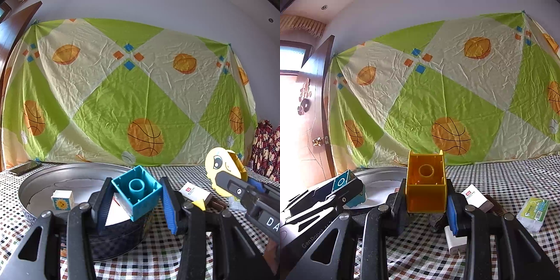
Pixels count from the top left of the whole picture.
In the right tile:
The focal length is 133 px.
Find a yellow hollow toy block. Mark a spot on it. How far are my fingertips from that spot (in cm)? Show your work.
Where the fingertips would meet: pixel (426, 185), depth ≈ 12.9 cm
Yellow hollow toy block: pixel (425, 185), depth ≈ 9.5 cm
Forward = object depth - fingertip depth = 9.5 - 12.9 = -3.4 cm
Right of the fingertips ≈ -0.1 cm
Down from the fingertips ≈ -0.9 cm
Straight-line distance = √(forward² + right² + down²) = √((-3.4)² + (-0.1)² + (-0.9)²) = 3.5 cm
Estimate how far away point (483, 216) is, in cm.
6.5
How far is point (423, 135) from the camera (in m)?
0.55
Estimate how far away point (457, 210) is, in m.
0.07
